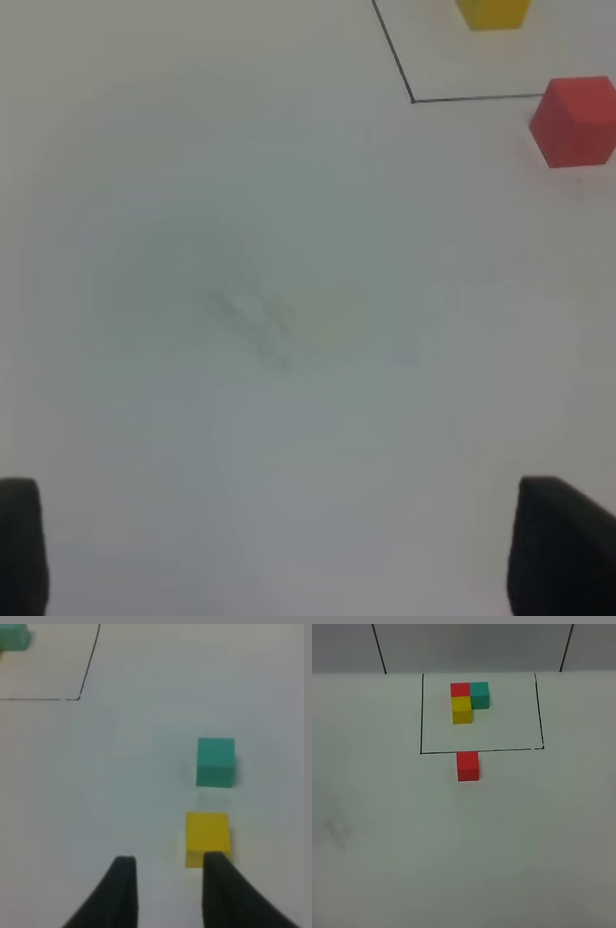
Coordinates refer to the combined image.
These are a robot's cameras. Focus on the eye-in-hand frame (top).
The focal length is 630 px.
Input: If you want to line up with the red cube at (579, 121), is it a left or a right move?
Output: right
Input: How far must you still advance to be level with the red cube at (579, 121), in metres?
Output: approximately 0.332 metres
